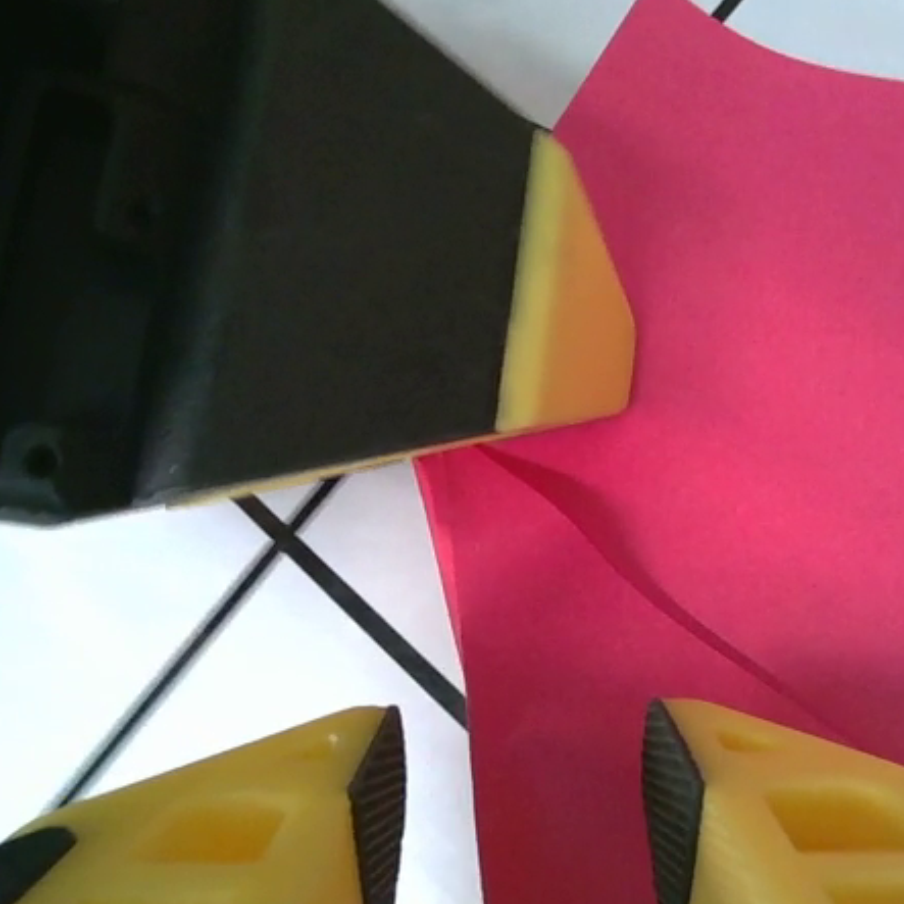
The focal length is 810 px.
In this wrist-cam shot, is the paper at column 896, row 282 on the left or the right side of the fingers?

right

How far forward is the paper, measured from the fingertips along where the gripper points? (Unit: cm) Leave out the unit.

6.4

Check the wrist cam and decide if the hand goes up or down to aim at the paper.

up

